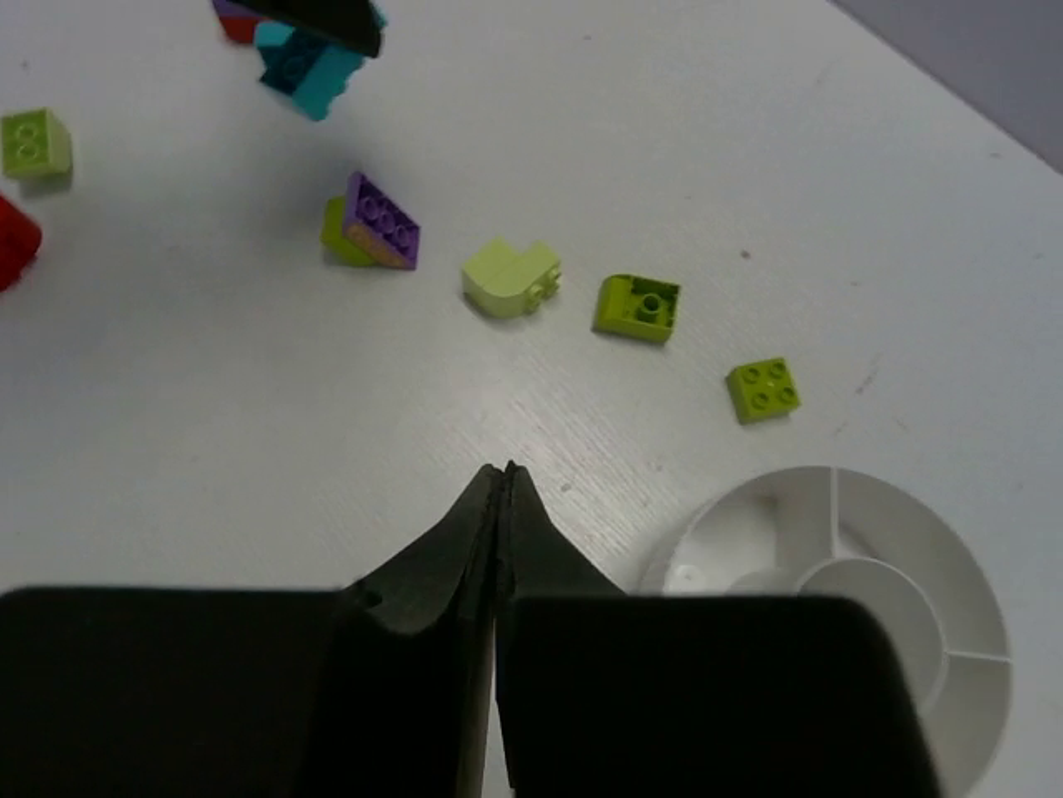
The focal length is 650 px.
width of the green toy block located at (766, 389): 4 cm.
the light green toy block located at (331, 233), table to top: 3 cm.
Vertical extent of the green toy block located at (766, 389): 2 cm.
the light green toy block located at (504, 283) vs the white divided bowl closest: The white divided bowl.
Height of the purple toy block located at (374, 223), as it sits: 6 cm.
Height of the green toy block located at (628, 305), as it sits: 2 cm.
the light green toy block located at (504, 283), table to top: 3 cm.
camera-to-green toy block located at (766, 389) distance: 38 cm.
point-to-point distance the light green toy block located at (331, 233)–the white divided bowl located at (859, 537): 34 cm.
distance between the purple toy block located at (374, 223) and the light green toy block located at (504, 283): 8 cm.
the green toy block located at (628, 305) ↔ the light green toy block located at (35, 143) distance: 40 cm.
